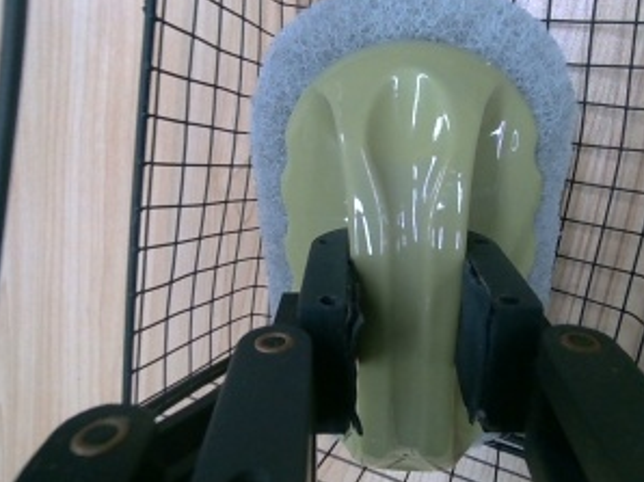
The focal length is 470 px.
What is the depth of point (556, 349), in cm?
7.0
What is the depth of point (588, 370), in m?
0.065
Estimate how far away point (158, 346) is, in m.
0.246
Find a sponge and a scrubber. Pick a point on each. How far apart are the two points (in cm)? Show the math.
Sponge: pixel (448, 14), depth ~ 10.3 cm
Scrubber: pixel (413, 100), depth ~ 8.9 cm
Offset in the image plane ~ 2.5 cm
Depth offset = 10.3 - 8.9 = 1.4 cm
Total distance = sqrt(offset in the image plane**2 + depth offset**2) = sqrt(2.5**2 + 1.4**2) = 2.9 cm
